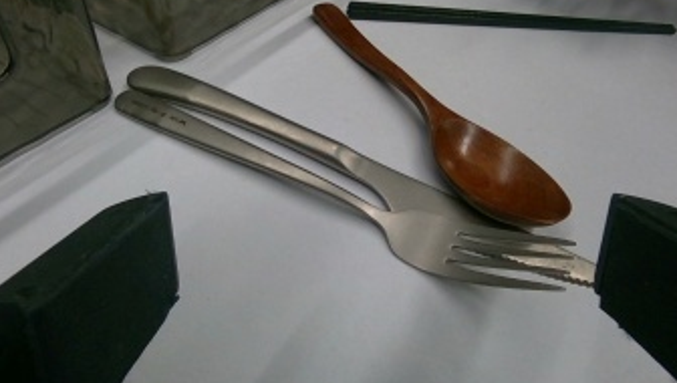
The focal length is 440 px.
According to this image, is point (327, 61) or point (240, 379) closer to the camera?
point (240, 379)

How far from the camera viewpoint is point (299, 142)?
191mm

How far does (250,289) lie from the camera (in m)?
0.149

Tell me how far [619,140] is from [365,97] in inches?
5.29

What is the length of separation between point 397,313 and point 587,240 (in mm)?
90

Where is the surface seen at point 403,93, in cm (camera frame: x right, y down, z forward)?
(3.3, -4.9, 21.8)

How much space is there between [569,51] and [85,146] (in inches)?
11.01

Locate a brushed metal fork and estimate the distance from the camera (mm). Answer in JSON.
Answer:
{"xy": [424, 234], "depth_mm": 169}

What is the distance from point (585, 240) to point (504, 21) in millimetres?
172

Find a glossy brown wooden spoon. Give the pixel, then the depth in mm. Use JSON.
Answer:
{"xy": [482, 166], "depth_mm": 180}

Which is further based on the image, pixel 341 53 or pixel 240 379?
pixel 341 53

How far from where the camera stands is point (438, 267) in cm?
16.0

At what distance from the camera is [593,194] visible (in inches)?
7.69

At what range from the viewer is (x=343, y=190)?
17.6 centimetres

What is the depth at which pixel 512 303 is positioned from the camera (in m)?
0.156

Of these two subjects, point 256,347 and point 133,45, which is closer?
point 256,347

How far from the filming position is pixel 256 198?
6.81 inches

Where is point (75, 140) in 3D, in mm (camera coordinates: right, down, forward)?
(-109, -21, 182)

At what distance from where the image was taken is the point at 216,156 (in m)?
0.185
